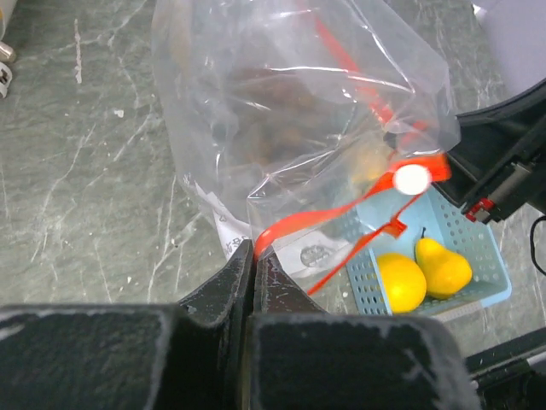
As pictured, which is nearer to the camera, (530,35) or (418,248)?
(418,248)

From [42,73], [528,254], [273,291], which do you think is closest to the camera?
[273,291]

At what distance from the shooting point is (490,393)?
48.9 cm

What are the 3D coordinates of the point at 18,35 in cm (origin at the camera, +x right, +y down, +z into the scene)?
(-33.4, -22.6, 43.5)

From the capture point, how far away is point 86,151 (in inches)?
16.57

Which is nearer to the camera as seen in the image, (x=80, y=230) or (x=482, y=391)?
(x=80, y=230)

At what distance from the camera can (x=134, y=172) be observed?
1.416ft

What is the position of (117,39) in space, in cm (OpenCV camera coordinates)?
(-22.3, -24.2, 47.7)

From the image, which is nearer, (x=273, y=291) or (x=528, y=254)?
(x=273, y=291)

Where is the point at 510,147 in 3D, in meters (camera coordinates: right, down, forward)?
(0.150, -0.038, 0.208)

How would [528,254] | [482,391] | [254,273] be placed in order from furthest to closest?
[528,254], [482,391], [254,273]

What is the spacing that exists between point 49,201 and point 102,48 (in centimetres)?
23.1

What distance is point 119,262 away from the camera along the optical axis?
1.303 feet

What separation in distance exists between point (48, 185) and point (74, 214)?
48mm

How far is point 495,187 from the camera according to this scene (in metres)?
0.21

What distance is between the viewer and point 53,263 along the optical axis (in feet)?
1.23

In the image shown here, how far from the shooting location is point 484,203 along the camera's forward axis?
222 millimetres

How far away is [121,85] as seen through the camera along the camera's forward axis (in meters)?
0.46

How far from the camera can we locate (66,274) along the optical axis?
37.7 centimetres

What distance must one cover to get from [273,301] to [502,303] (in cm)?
62.3

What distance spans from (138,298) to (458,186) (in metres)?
0.35

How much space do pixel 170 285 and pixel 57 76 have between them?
31.3cm

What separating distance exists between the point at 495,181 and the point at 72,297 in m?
0.42
